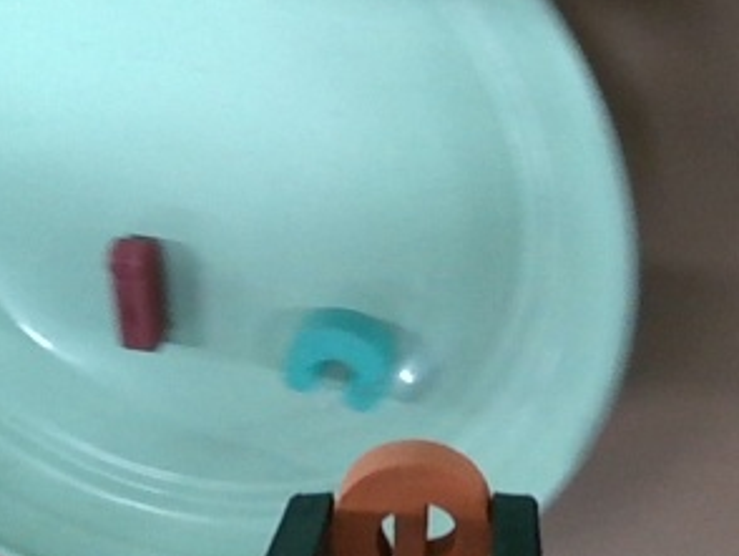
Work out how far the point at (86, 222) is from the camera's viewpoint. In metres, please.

The depth is 0.225 m.

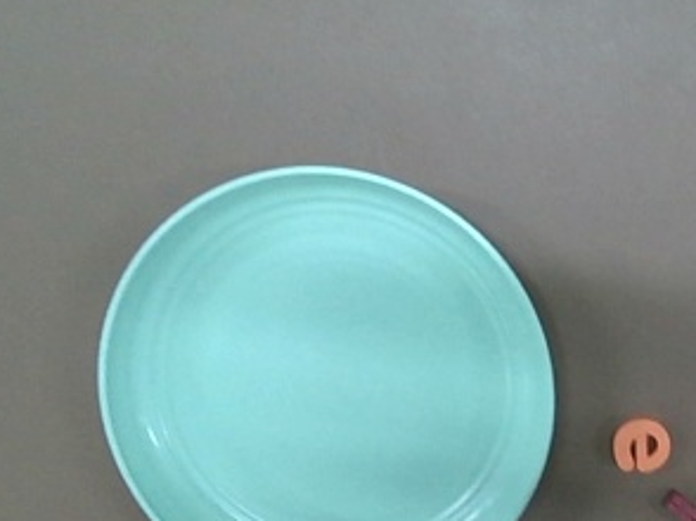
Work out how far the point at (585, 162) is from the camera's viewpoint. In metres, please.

The depth is 0.385 m.

